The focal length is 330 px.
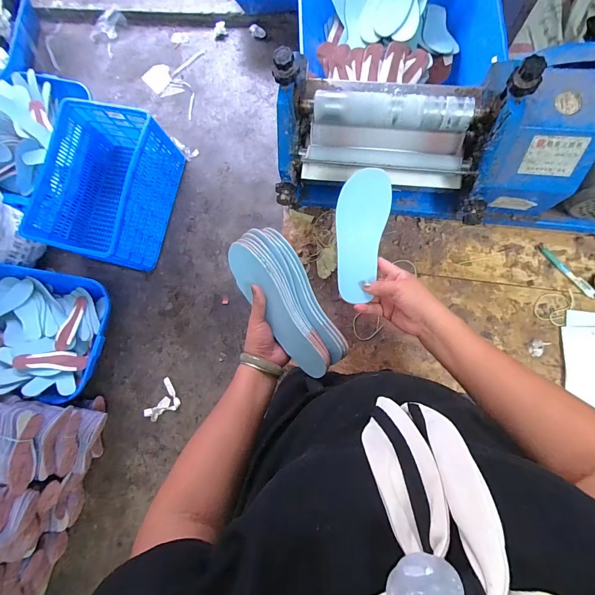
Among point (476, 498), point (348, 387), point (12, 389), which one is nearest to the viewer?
point (476, 498)

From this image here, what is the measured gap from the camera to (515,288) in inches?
26.34

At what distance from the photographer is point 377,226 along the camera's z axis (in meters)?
0.518

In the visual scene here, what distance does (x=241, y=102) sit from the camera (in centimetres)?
155.6

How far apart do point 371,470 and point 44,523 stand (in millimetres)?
1599

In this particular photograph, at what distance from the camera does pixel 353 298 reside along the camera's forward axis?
0.498m

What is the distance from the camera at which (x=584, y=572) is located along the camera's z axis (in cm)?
15.3

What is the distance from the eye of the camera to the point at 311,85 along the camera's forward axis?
0.640m

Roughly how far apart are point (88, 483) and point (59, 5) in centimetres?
237.0

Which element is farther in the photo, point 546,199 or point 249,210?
point 249,210

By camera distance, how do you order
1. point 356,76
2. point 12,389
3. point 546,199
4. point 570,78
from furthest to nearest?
point 12,389 > point 356,76 > point 546,199 > point 570,78

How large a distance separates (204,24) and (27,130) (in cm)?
97.8

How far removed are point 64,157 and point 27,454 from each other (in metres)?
1.153

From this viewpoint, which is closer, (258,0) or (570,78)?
(570,78)

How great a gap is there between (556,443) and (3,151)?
217.2 centimetres

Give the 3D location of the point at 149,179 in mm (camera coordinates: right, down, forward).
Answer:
(-617, -494, 1364)

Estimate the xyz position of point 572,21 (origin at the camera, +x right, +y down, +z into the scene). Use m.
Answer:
(0.883, -0.889, 1.050)

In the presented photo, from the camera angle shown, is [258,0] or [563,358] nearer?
[563,358]

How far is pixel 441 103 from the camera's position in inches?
20.73

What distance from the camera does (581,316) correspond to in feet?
2.089

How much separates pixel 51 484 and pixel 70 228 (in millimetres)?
1041

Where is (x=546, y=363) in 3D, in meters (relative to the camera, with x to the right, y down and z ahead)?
(0.488, 0.129, 0.639)

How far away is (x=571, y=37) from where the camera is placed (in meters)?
1.065
